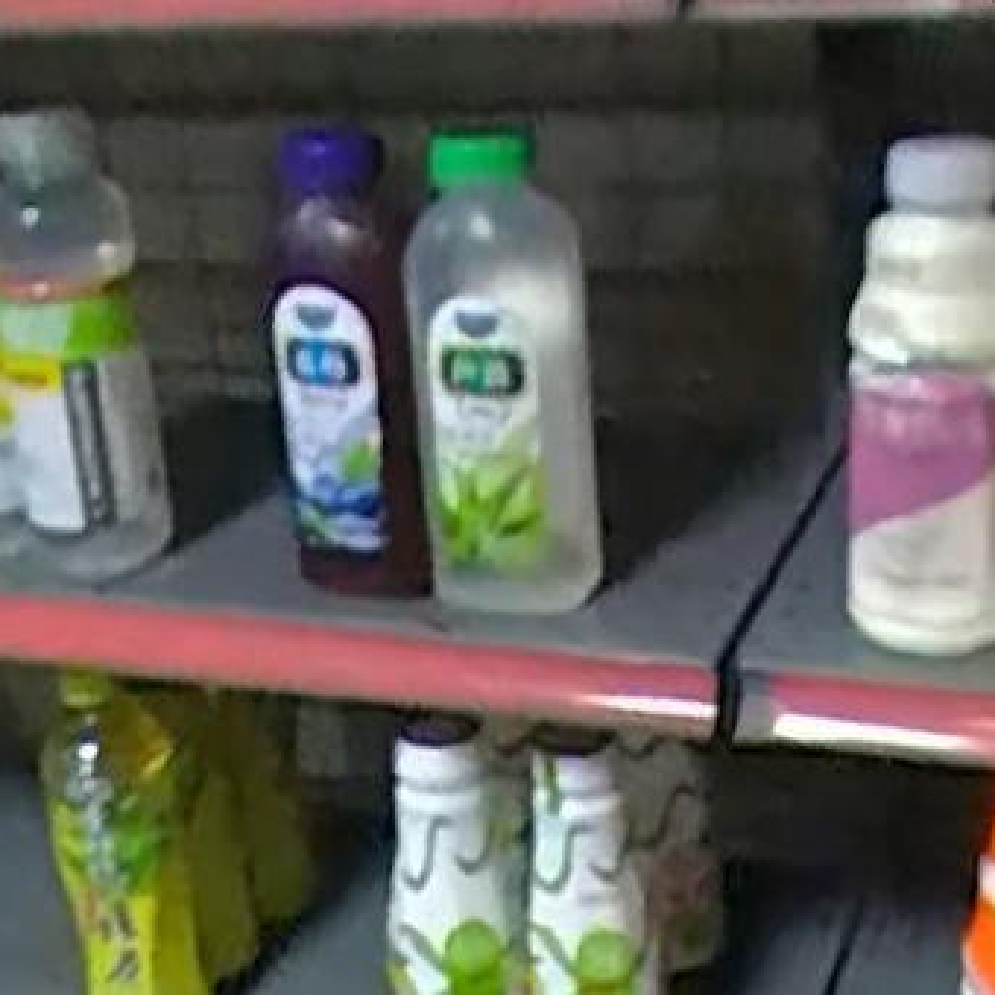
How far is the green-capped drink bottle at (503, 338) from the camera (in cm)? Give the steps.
Edge pixels: (484, 128), (515, 613)
True span ≈ 21.2 cm
Span in the image = √((515 - 484)² + (613 - 128)²) = 486 px
Focal length ≈ 1880 px
Distance from the camera = focal length × true span / span in the image = 1880 × 21.2 / 486 = 82.0 cm
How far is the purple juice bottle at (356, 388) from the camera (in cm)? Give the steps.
Edge pixels: (318, 125), (364, 596)
True span ≈ 20.7 cm
Span in the image = √((364 - 318)² + (596 - 125)²) = 473 px
Distance from the camera = focal length × true span / span in the image = 1880 × 20.7 / 473 = 82.3 cm
